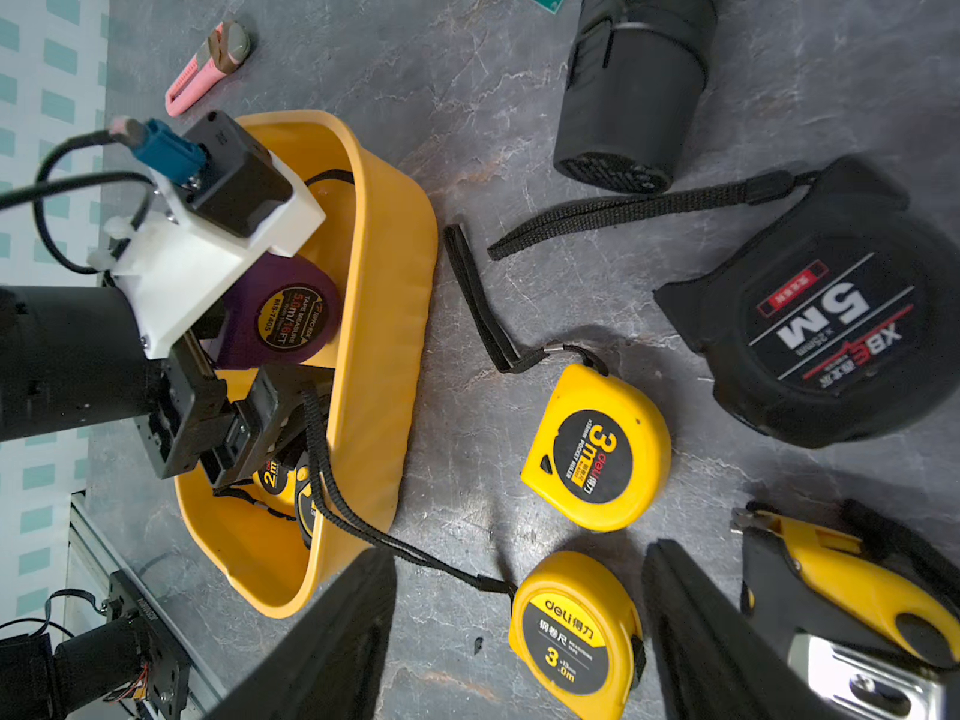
Any idea how wide the yellow tape measure seen at (596, 468) is? Give it in cm. Number only.
Answer: 5.5
